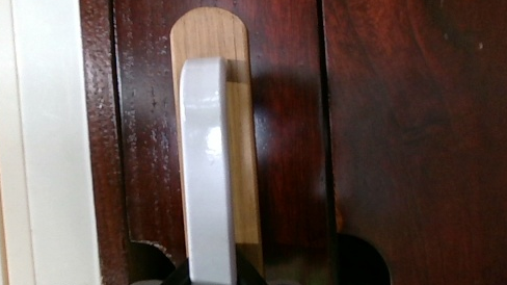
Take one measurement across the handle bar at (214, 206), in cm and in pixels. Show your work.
True size ~ 1.4 cm
Opposite edges: (185, 208), (232, 206)
Size in the image = sqrt((232 - 185)**2 + (208 - 206)**2) = 47 px
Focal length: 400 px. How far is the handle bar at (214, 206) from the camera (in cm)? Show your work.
Depth = focal length * true size / size in the image = 400 * 1.4 / 47 = 11.9 cm
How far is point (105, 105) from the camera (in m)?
0.160
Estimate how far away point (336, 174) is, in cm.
15.4
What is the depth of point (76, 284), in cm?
16.6
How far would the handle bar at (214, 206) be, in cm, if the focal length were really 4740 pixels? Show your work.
Depth = focal length * true size / size in the image = 4740 * 1.4 / 47 = 141.2 cm
